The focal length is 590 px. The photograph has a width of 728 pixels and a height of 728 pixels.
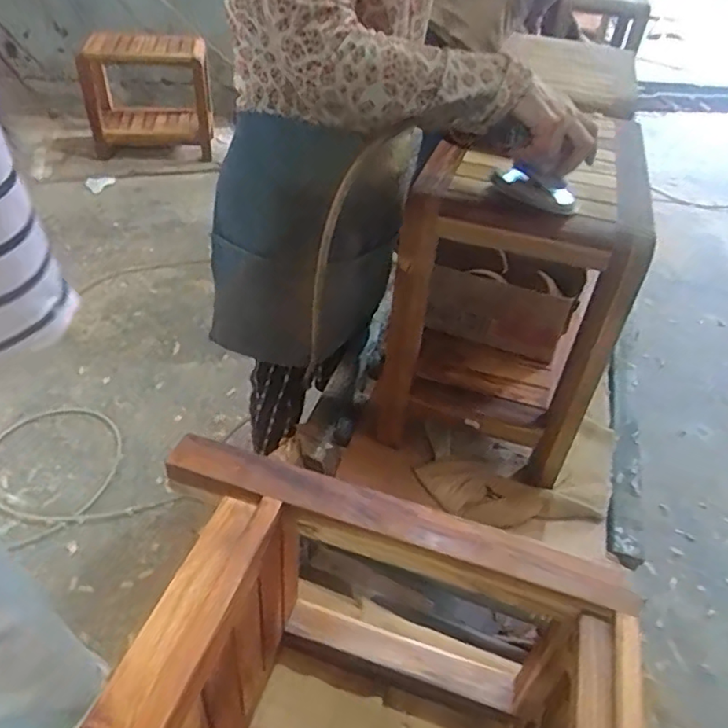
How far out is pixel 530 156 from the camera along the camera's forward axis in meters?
0.72

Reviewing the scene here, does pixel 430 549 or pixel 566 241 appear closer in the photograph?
pixel 430 549

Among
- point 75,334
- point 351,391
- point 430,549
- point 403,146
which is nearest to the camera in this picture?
point 430,549

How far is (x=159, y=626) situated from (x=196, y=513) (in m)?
0.91

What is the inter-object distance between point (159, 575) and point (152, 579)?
0.057 feet

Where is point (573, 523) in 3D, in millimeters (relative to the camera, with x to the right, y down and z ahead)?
(344, 261, 970)

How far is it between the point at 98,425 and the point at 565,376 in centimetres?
120.1

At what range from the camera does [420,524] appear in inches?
21.67

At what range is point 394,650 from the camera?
0.72 metres

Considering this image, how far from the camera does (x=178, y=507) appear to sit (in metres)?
1.36

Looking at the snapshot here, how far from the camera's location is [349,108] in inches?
24.70

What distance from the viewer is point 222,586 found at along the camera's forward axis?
488mm

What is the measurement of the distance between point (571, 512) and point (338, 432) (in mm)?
424

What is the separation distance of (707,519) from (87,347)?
179.7 centimetres

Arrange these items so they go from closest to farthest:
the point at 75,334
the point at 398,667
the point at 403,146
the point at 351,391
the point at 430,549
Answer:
the point at 430,549 < the point at 398,667 < the point at 403,146 < the point at 351,391 < the point at 75,334

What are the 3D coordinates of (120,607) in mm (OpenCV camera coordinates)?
(-485, 485, 1178)

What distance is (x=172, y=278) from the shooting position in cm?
222.4

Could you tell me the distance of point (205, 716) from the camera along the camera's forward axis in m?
0.50

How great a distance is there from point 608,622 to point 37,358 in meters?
1.72

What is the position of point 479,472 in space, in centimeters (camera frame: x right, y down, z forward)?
(19.2, 18.2, 98.6)

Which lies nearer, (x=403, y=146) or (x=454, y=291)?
(x=403, y=146)

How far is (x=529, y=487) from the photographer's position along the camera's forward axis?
980mm

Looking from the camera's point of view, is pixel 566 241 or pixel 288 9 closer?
pixel 288 9
